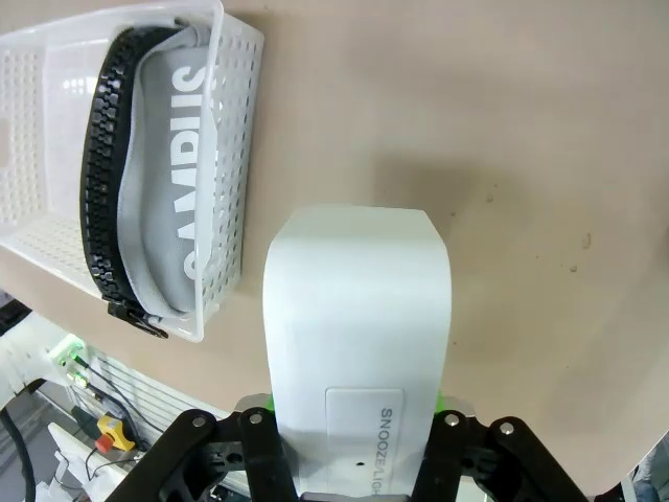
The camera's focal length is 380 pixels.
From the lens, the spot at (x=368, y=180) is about 0.251 metres away.
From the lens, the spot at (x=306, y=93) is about 0.238 metres away.
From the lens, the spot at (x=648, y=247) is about 0.199 metres away.
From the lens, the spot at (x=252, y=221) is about 0.296 metres away.
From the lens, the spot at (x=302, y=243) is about 0.090 metres away.
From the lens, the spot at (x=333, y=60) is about 0.222 metres away.
